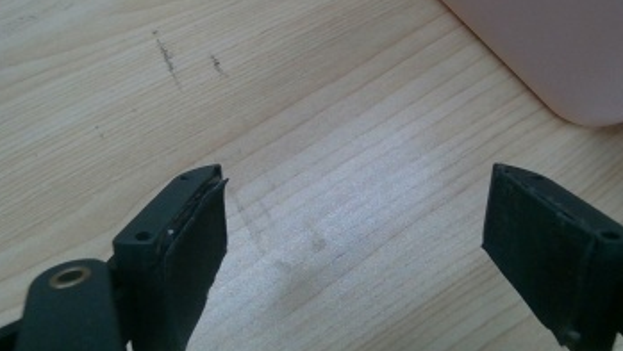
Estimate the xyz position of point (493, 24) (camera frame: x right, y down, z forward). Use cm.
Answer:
(7.8, -6.5, 16.2)

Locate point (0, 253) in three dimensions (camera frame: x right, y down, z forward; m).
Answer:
(-0.133, 0.034, 0.167)

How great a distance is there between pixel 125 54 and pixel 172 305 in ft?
0.552

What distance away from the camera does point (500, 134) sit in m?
0.161

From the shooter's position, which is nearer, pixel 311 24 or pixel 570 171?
pixel 570 171

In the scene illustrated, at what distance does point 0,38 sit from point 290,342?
0.223m

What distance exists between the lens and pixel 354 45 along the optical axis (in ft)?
0.606

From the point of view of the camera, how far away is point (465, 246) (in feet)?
0.482

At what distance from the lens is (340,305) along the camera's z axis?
14.5 centimetres

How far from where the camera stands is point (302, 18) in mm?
194

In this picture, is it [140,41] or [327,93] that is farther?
[140,41]

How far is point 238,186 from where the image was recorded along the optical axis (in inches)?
6.53

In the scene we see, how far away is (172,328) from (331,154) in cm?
10.7

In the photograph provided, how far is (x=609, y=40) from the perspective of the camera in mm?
124

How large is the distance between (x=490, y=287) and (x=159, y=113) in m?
0.160

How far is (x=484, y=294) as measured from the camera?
14.0cm

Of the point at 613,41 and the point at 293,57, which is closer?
the point at 613,41
